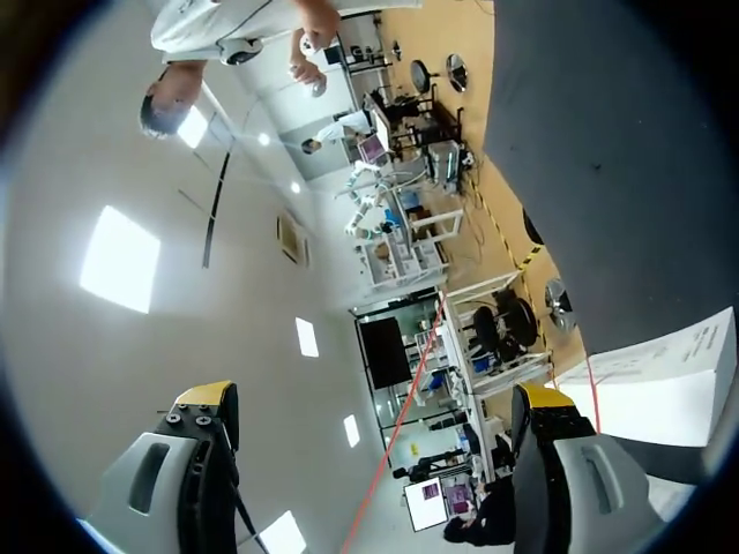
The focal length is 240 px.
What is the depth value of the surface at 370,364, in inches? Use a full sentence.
The z-distance from the camera to the surface at 370,364 is 80.8in.
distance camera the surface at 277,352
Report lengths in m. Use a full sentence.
The surface at 277,352 has a depth from the camera of 2.693m.
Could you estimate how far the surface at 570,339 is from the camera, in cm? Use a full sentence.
From where the picture was taken, the surface at 570,339 is about 121.8cm away.
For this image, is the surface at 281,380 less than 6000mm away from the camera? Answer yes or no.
Yes.
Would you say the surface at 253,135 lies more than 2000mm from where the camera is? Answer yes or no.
Yes.
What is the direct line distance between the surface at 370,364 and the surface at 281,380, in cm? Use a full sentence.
Measured in 3D, the distance from the surface at 370,364 to the surface at 281,380 is 125.3cm.
